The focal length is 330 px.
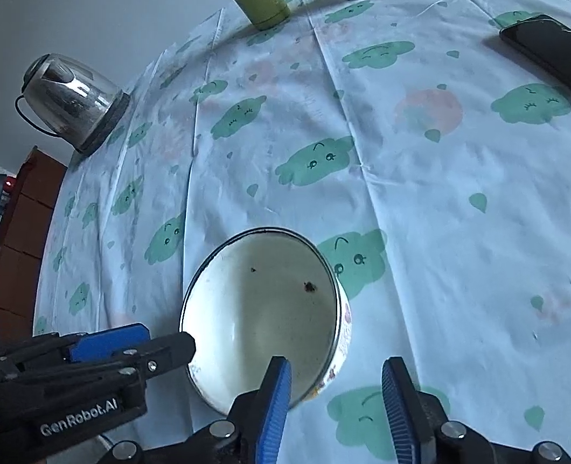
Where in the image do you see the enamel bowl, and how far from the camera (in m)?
[260,320], 0.223 m

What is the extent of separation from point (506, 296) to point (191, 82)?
19.47 inches

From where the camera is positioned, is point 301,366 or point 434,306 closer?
point 434,306

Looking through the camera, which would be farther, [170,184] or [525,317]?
[170,184]

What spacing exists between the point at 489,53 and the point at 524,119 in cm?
8.8

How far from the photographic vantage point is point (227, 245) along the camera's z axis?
0.201 m

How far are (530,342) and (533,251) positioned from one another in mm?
52

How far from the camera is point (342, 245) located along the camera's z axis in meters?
0.214

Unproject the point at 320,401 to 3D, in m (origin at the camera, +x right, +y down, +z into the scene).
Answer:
(0.019, 0.100, 0.178)

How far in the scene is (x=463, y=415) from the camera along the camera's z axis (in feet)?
0.439

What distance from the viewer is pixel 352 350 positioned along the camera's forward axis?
181 mm

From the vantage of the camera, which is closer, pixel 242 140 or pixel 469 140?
pixel 469 140

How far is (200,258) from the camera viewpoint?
279 mm

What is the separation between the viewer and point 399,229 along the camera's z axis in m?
0.198

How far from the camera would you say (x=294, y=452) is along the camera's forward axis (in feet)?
0.561

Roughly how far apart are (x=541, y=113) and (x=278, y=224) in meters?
0.216

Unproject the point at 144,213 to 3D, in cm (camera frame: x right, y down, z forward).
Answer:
(-16.7, -2.6, 36.6)

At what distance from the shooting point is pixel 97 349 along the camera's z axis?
0.556 ft
